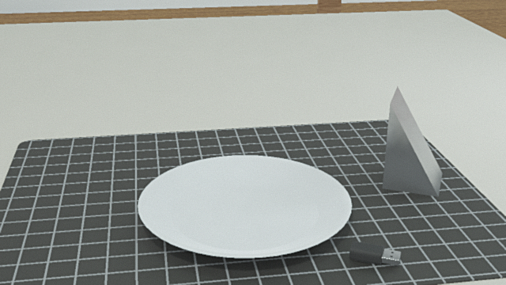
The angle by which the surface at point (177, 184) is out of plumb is 64°.
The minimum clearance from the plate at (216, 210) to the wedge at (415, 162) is 44 millimeters.
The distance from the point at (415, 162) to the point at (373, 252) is 123 millimeters.
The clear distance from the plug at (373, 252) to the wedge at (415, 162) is 108 millimeters.
